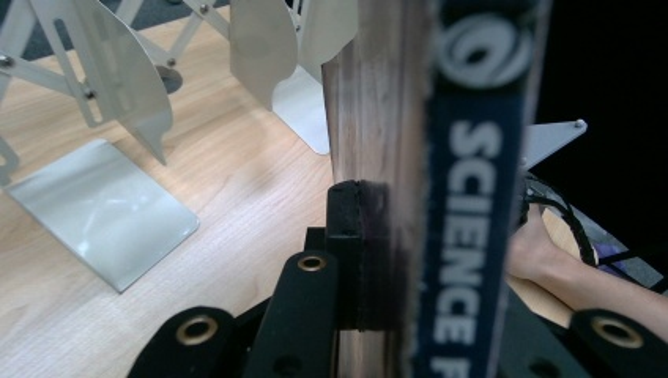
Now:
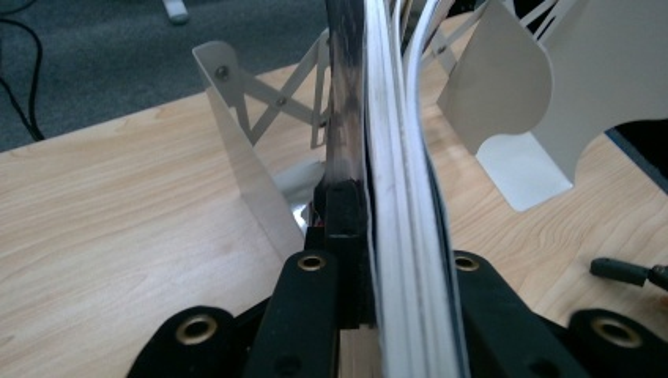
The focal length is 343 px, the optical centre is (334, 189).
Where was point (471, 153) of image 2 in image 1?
[270, 111]
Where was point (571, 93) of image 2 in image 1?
[339, 45]
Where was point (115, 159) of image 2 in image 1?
out of view
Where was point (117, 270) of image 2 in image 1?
out of view
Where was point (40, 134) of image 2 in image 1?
out of view
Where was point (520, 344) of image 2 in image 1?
on the gripper
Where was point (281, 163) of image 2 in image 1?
[60, 151]
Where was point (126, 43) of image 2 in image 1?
out of view
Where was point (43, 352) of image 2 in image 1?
out of view
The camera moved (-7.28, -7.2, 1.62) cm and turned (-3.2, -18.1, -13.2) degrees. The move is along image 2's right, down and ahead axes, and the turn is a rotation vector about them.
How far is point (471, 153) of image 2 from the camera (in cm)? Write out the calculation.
Same point in image 1: (270, 111)
Lens distortion: small
Without the rotation = (270, 111) rotated by (3.2, 18.1, 13.2) degrees = (400, 90)
Parallax in x = 400 − 471 = -71 px
Pixels from centre = 400 − 334 = 66 px
Depth = (focal length × move right − pixels from centre × move ahead) / parallax = (343 × (-7.28) − 66 × 1.62) / (-71) = (-2497.04 − 106.92) / (-71) = -2603.96 / (-71) = 36.7 cm
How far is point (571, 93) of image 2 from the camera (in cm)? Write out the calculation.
Same point in image 1: (339, 45)
Lens distortion: small
Without the rotation = (339, 45) rotated by (3.2, 18.1, 13.2) degrees = (492, 29)
Parallax in x = 492 − 571 = -79 px
Pixels from centre = 492 − 334 = 158 px
Depth = (focal length × move right − pixels from centre × move ahead) / parallax = (343 × (-7.28) − 158 × 1.62) / (-79) = (-2497.04 − 255.96) / (-79) = -2753 / (-79) = 34.8 cm
